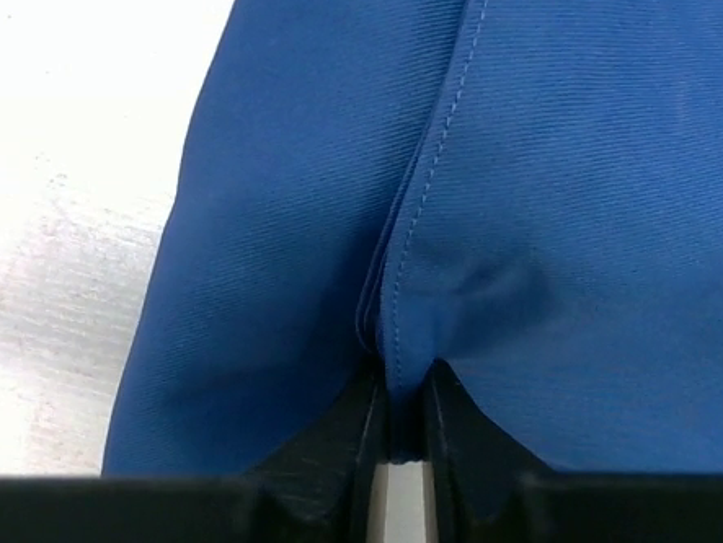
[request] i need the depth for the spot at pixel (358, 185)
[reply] I'd estimate 113 millimetres.
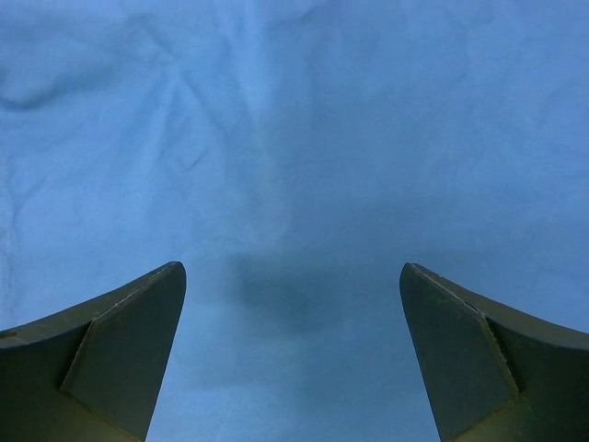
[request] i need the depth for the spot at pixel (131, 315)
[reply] I'd estimate 102 millimetres.
